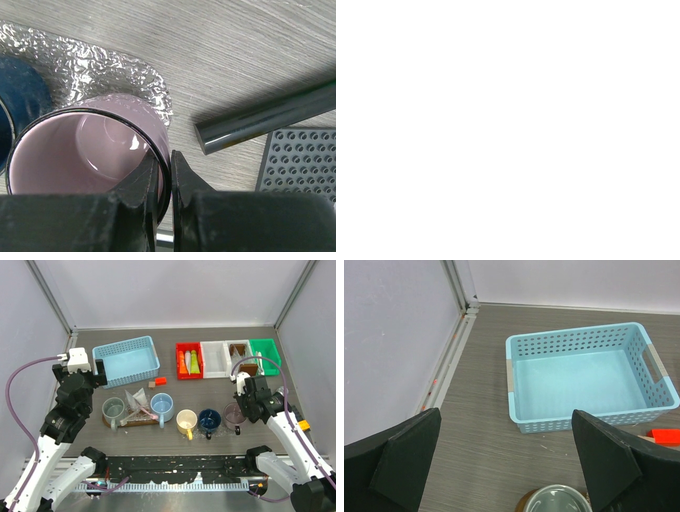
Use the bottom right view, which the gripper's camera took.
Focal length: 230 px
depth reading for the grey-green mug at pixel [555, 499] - 33.7 cm
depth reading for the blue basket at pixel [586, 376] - 52.5 cm
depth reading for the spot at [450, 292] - 67.1 cm
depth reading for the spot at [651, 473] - 6.8 cm
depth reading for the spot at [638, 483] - 7.5 cm
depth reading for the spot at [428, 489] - 43.2 cm
